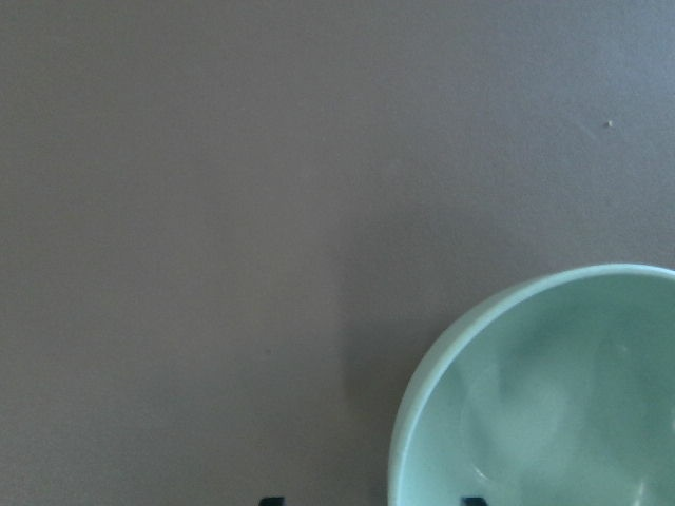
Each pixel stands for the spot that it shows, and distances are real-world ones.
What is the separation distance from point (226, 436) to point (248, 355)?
3.3cm

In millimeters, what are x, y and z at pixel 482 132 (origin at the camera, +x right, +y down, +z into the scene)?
(57, -49, 193)

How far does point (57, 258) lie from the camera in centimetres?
17.9

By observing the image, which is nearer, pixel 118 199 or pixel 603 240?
pixel 118 199

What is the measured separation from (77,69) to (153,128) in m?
0.034

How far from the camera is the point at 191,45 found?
18.1 cm

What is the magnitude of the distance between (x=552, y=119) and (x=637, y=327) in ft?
0.292

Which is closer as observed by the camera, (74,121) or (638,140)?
(74,121)

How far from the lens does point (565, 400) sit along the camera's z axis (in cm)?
19.9

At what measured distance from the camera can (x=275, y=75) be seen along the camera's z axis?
18.4 cm

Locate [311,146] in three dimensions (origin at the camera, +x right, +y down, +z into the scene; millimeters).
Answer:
(-10, -42, 187)

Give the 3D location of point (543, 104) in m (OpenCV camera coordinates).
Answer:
(0.082, -0.060, 0.195)

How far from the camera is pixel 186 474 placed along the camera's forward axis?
0.188 m

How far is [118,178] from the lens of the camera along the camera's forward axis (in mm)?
180

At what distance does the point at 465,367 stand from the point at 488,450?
0.119 ft

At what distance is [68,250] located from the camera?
0.589 ft

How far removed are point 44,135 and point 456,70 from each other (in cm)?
15.5

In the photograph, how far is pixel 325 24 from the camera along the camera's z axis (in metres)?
0.185

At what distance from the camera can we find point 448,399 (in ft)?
0.624

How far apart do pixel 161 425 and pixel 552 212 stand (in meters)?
0.174
